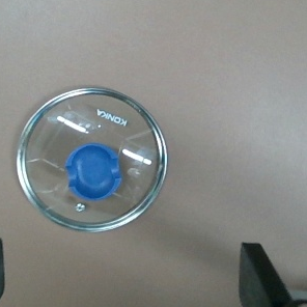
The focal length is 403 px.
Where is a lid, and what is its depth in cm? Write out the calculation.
Position in the image: (46, 171)
Opposite edges: (40, 108), (143, 211)
Size in pixels = sqrt((143 - 40)^2 + (211 - 108)^2) = 146 px
Real size ≈ 17.4 cm
Distance from the camera = focal length * real size / size in pixels = 403 * 17.4 / 146 = 48.0 cm
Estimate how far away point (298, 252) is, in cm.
53.2
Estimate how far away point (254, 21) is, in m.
0.477
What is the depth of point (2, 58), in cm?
44.3
